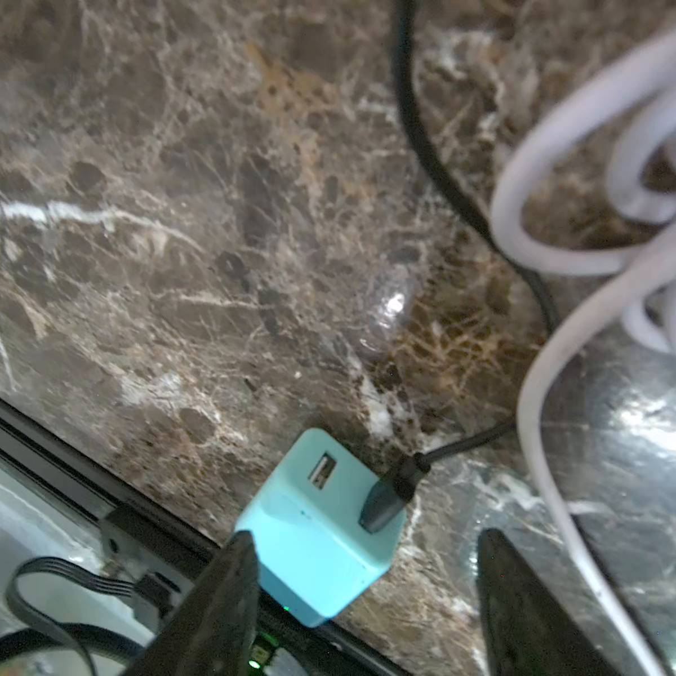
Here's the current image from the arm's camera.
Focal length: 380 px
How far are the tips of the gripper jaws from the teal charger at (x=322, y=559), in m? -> 0.014
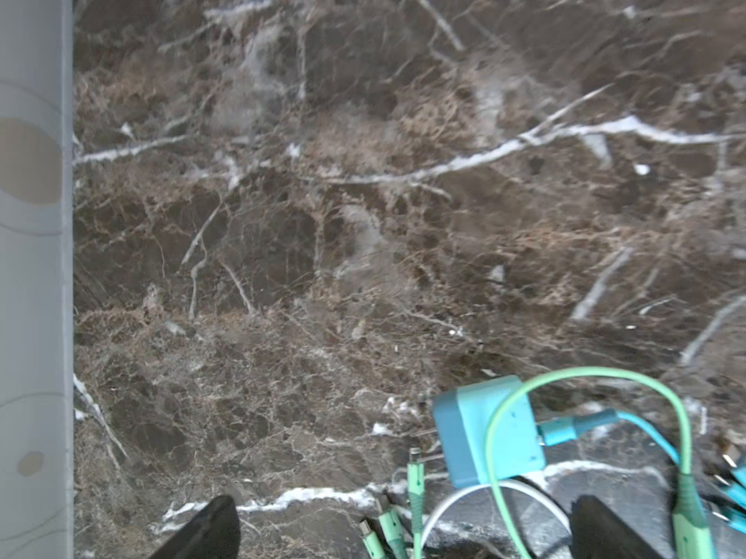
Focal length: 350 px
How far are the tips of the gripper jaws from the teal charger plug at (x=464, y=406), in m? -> 0.082
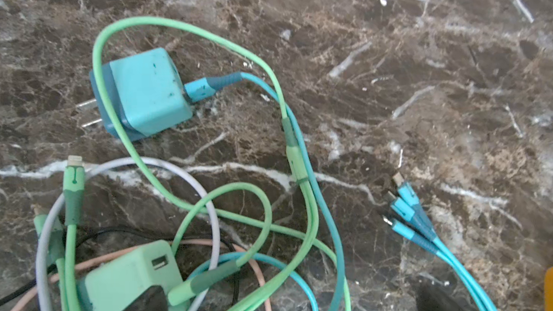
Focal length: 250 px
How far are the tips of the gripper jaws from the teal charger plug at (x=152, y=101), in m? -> 0.127
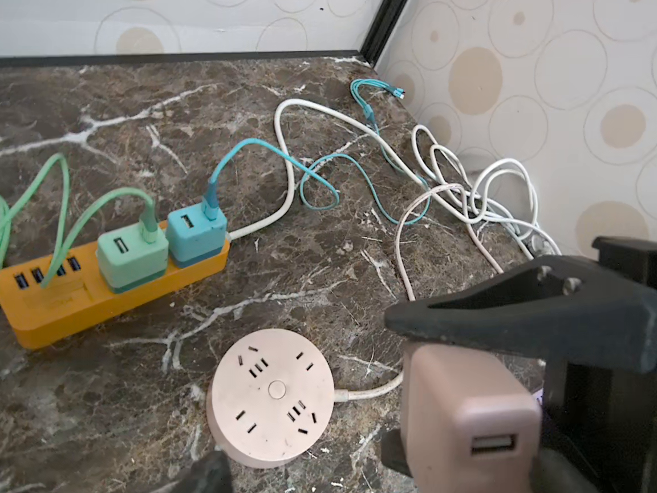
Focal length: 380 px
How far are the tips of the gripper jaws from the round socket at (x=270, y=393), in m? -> 0.240
